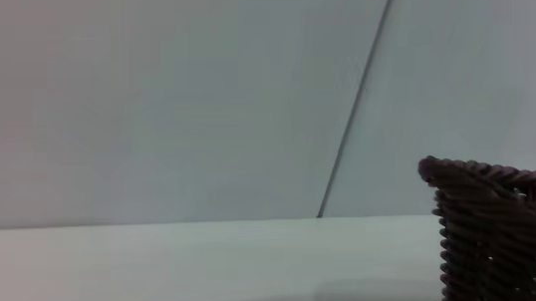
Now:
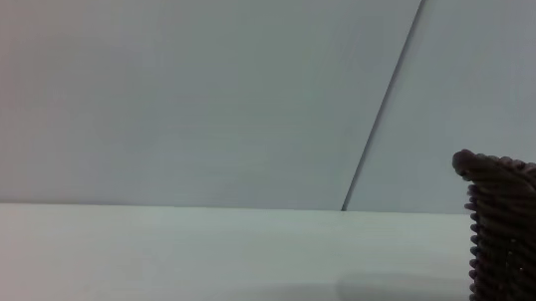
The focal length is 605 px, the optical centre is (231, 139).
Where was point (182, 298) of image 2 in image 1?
out of view
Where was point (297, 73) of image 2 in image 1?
[266, 84]
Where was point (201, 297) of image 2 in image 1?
out of view
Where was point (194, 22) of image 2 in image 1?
[160, 38]
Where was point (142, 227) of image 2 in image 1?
[117, 246]
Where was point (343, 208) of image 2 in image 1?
[319, 215]
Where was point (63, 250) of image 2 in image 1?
[36, 274]
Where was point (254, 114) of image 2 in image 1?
[225, 126]
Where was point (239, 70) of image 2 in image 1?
[208, 84]
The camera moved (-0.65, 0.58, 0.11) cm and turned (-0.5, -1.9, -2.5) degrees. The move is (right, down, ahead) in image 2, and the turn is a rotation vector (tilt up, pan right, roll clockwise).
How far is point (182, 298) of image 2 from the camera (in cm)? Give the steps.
Match in image 1: out of view, so can't triangulate
Depth by eye ≈ 36.8 cm
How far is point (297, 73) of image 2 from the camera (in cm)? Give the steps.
Match in image 1: (266, 84)
Lens distortion: small
Without the rotation = (266, 84) rotated by (0.5, 1.9, 2.5) degrees = (289, 81)
Shift in x = 289 − 297 = -8 px, too small to triangulate
Depth by eye ≈ 44.1 cm
